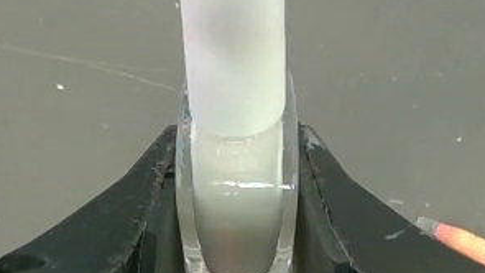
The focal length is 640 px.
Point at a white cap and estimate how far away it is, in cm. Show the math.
Location: (232, 33)
Opposite edges: (183, 34), (283, 32)
Apparent size = sqrt((283 - 183)**2 + (34 - 32)**2) = 100 px
Real size ~ 1.5 cm
Distance from the camera = focal length * real size / apparent size = 640 * 1.5 / 100 = 9.6 cm
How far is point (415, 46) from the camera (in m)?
0.491
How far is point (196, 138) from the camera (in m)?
0.107
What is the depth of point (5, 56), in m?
0.509
